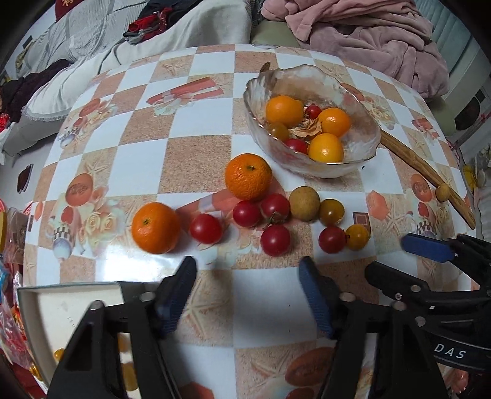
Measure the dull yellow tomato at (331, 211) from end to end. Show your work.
Physical span ≈ 2.1 cm
Edge pixels: (331, 198), (331, 226)
Span in the image = 226 - 198 = 28 px
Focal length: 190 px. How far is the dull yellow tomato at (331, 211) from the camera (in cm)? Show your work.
Depth = focal length · physical span / span in the image = 190 · 2.1 / 28 = 14.2 cm
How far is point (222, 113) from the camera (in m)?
0.188
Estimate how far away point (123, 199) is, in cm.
15.2
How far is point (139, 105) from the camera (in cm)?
19.4
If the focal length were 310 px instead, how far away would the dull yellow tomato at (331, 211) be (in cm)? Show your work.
Depth = focal length · physical span / span in the image = 310 · 2.1 / 28 = 23.2 cm
